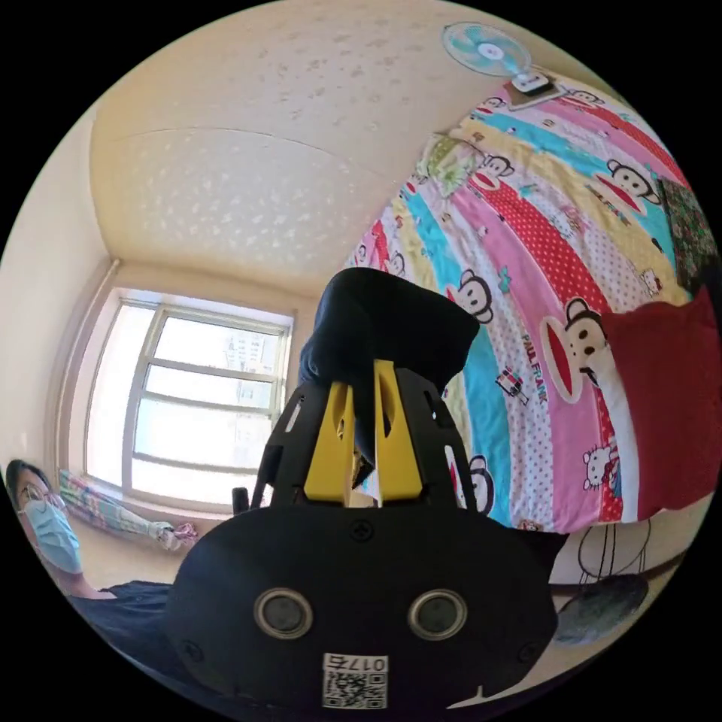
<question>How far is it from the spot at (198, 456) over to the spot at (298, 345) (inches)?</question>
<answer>61.2 in.</answer>
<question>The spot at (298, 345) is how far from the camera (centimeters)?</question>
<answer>217.0 cm.</answer>
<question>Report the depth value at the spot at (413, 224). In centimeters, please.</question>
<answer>107.6 cm.</answer>
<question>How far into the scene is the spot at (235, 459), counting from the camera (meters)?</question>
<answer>1.765 m.</answer>
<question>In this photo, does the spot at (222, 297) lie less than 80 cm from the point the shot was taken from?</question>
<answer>No.</answer>
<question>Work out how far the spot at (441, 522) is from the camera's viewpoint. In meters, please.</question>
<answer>0.045 m.</answer>
